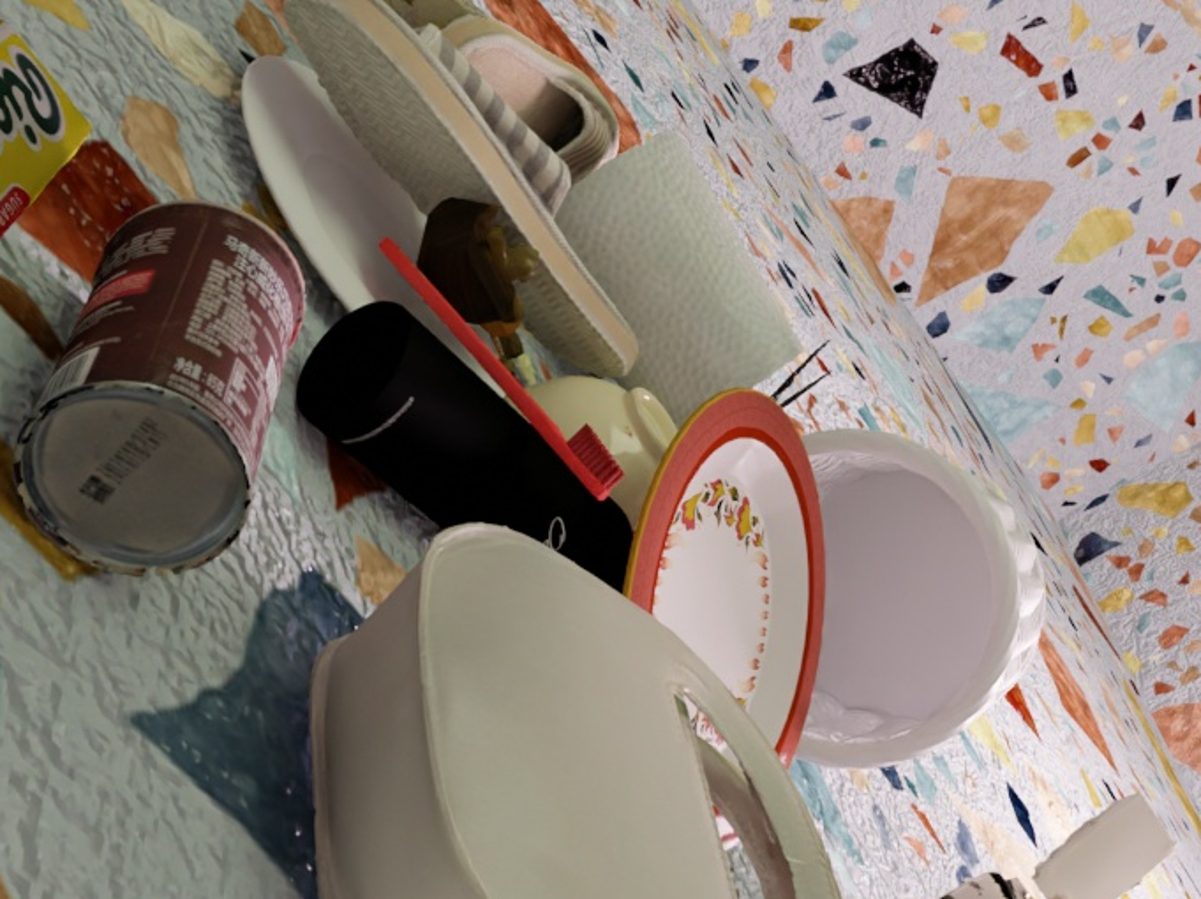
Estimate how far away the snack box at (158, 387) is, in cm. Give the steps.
Endpoints: (222, 206), (101, 568)
Physical size ≈ 12.3 cm
Size in the image = √((222 - 101)² + (568 - 206)²) = 382 px
Focal length ≈ 1620 px
Distance from the camera = focal length · physical size / size in the image = 1620 · 12.3 / 382 = 52.2 cm
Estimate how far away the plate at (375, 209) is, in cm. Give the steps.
Endpoints: (248, 65), (489, 383)
Physical size ≈ 20.4 cm
Size in the image = √((489 - 248)² + (383 - 65)²) = 399 px
Distance from the camera = focal length · physical size / size in the image = 1620 · 20.4 / 399 = 82.8 cm
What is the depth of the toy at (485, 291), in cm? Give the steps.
Endpoints: (421, 240), (536, 376)
Physical size ≈ 9.0 cm
Size in the image = √((536 - 421)² + (376 - 240)²) = 178 px
Distance from the camera = focal length · physical size / size in the image = 1620 · 9.0 / 178 = 81.9 cm
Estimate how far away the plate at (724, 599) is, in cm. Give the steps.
Endpoints: (773, 398), (773, 750)
Physical size ≈ 17.5 cm
Size in the image = 750 - 398 = 352 px
Distance from the camera = focal length · physical size / size in the image = 1620 · 17.5 / 352 = 80.5 cm
